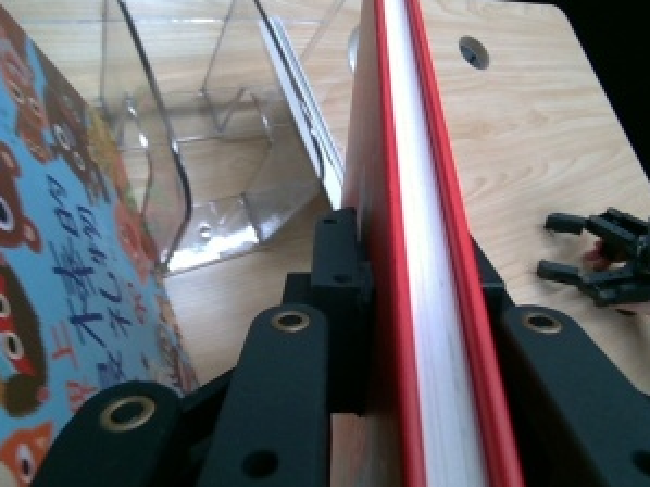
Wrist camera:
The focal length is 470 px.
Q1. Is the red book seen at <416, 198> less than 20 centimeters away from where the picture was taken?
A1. yes

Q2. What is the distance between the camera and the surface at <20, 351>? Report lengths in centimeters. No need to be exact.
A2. 12 centimeters

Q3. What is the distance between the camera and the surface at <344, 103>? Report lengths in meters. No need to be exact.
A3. 0.46 meters

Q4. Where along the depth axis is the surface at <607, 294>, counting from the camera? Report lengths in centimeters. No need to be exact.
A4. 46 centimeters

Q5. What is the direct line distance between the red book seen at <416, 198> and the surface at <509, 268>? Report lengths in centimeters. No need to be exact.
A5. 45 centimeters

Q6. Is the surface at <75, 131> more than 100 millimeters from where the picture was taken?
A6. yes

